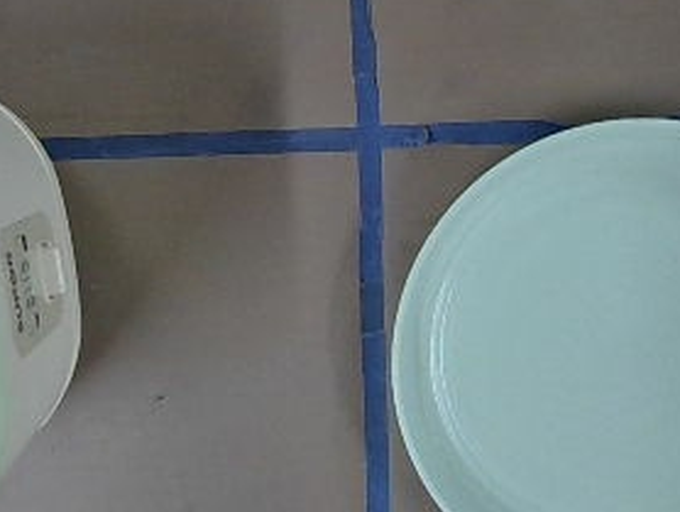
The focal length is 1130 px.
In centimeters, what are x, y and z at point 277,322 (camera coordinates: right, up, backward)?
(-2.7, -2.8, -49.3)

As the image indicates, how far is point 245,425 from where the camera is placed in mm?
501

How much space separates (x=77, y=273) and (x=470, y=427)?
0.584 ft

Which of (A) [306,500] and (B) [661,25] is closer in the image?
(B) [661,25]

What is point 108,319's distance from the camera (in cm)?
49.4

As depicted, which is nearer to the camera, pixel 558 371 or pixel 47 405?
pixel 47 405

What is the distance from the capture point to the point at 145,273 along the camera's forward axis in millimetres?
490

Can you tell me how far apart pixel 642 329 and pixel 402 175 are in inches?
4.73

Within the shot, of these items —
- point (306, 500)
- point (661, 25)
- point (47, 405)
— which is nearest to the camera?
point (47, 405)

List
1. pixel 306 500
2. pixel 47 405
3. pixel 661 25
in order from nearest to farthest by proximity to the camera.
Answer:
pixel 47 405
pixel 661 25
pixel 306 500

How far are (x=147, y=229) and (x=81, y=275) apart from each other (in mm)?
35

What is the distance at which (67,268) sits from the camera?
1.447 feet

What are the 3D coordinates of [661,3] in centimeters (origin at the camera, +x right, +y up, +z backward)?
(13.5, 10.5, -46.9)

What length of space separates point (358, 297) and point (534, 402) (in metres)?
0.087

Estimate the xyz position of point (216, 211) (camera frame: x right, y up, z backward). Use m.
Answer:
(-0.053, 0.019, -0.485)

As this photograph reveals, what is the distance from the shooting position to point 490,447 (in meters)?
0.493

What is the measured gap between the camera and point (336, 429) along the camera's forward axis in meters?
0.501

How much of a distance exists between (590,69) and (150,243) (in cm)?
20.2

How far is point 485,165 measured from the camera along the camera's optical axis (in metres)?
0.481

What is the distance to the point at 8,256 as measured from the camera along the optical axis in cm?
37.2

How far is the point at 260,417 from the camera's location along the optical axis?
1.642 ft

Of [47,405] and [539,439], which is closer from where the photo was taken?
[47,405]

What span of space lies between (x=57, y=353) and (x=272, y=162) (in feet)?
0.396
